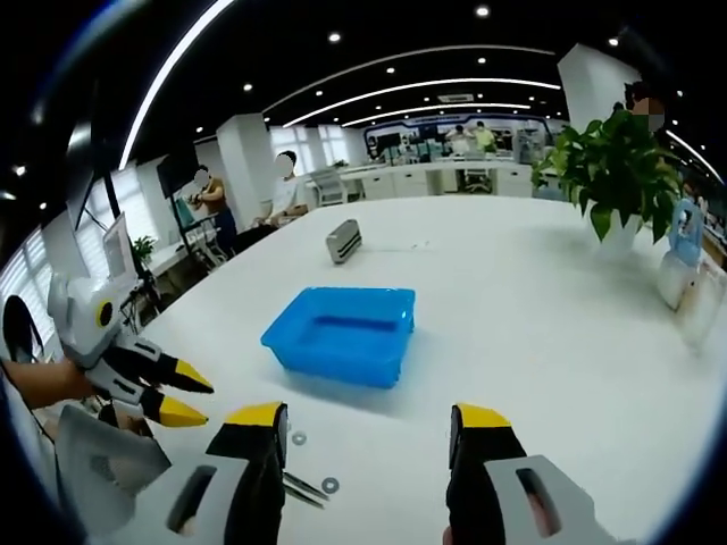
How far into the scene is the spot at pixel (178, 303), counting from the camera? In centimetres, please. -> 58.0 centimeters
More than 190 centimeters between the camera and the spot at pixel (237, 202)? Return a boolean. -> true
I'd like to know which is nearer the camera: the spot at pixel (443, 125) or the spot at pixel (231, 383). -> the spot at pixel (231, 383)
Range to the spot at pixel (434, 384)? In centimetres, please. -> 23.6 centimeters
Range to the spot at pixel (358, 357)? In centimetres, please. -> 22.2 centimeters
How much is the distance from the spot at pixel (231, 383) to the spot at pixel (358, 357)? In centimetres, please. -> 20.7 centimeters
